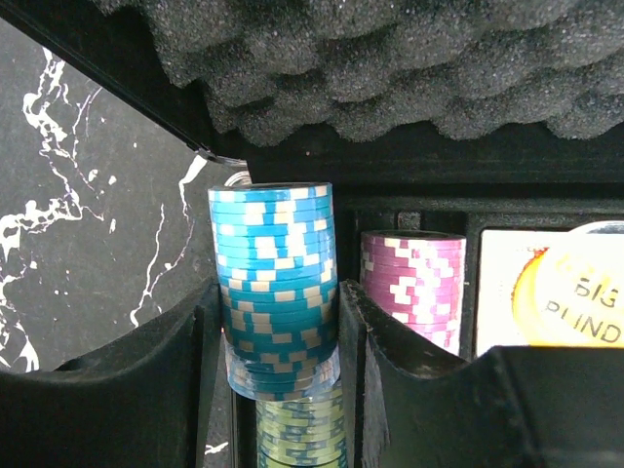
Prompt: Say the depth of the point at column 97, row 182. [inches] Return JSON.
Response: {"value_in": 8.6}

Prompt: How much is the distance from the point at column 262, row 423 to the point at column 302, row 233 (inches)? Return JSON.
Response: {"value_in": 3.8}

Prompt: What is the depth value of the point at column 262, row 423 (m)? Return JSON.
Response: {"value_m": 0.171}

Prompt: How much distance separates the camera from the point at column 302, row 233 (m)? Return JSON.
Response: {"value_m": 0.119}

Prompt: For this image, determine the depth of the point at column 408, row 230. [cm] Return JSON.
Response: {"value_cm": 17.4}

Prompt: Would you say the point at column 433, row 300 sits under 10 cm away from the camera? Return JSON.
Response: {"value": false}

